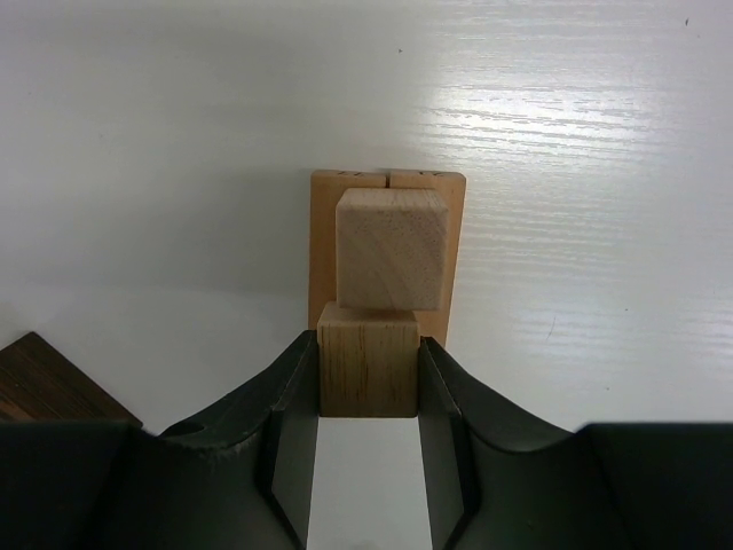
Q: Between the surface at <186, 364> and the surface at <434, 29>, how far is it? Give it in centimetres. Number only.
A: 15.6
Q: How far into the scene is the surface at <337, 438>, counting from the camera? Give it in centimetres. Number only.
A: 19.6
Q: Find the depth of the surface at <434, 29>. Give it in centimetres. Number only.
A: 14.1
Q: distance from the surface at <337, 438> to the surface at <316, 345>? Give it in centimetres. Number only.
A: 8.4
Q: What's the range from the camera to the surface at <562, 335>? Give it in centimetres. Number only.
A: 17.7
